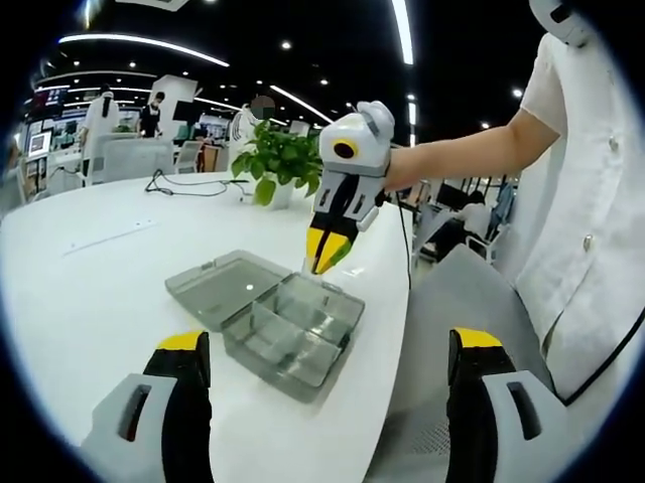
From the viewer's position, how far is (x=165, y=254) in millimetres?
316

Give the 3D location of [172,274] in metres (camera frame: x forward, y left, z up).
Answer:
(0.278, 0.253, -0.056)

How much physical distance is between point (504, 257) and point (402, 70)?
10.763ft

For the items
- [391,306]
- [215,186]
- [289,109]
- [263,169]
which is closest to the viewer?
[391,306]

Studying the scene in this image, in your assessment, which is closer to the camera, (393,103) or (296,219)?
(296,219)

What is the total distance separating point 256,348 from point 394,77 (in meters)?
4.30

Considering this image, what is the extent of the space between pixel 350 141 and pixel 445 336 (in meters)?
0.28

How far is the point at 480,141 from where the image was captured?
24.9cm

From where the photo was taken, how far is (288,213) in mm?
733

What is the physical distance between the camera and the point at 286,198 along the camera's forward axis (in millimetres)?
765

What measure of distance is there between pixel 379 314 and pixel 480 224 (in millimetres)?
2523

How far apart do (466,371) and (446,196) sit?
12.131 feet

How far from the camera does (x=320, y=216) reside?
0.795ft

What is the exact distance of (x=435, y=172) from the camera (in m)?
0.29

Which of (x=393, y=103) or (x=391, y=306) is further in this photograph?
(x=393, y=103)

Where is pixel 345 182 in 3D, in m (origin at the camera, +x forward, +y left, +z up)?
(0.256, -0.022, 0.071)

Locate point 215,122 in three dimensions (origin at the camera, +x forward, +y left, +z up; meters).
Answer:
(4.220, 2.825, 2.983)

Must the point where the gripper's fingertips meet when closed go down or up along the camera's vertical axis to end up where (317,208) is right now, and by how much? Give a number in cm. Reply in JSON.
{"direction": "up", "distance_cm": 9.6}

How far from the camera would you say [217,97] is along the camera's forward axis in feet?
13.12

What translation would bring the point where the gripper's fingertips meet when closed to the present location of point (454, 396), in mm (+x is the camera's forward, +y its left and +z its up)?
(-58, -49, -7)

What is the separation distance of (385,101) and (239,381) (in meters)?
5.01

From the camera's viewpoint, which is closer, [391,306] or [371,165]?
[371,165]

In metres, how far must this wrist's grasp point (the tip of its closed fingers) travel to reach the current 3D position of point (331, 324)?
0.19

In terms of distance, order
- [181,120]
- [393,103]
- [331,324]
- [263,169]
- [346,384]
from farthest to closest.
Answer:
1. [393,103]
2. [181,120]
3. [263,169]
4. [331,324]
5. [346,384]

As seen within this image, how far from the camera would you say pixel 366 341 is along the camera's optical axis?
27.8 centimetres

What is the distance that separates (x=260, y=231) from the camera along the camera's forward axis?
53.0cm

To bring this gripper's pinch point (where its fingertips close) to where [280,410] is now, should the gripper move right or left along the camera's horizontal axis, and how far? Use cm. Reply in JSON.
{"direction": "left", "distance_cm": 4.9}
